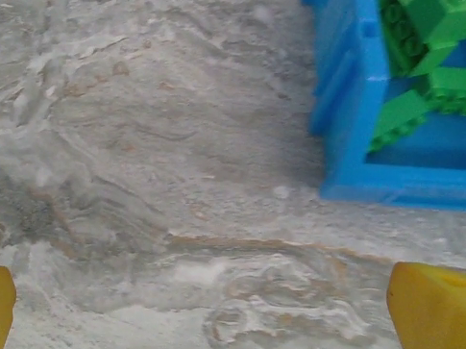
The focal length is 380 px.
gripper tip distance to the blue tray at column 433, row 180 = 189 mm
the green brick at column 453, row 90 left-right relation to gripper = Right
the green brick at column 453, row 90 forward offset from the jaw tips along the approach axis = 196 mm
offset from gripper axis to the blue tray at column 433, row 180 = Right: 138 mm; down: 42 mm
